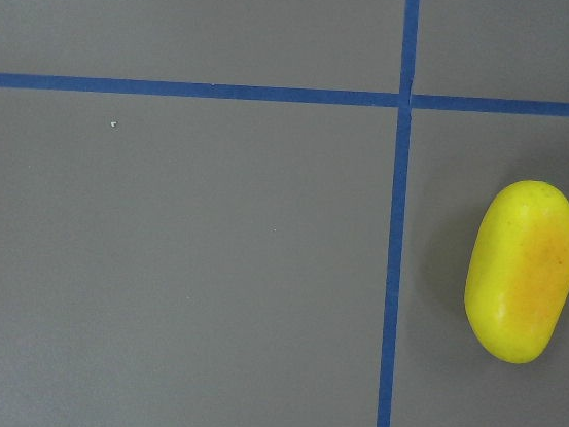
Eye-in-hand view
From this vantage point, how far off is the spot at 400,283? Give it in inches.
Approximately 14.6 in.
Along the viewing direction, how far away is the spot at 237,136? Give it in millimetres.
Approximately 362 mm.
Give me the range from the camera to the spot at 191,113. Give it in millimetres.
Approximately 361 mm.
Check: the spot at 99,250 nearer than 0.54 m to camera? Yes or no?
Yes.
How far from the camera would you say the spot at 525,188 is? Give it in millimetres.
Approximately 319 mm.
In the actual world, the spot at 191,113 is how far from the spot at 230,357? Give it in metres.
Approximately 0.191 m.
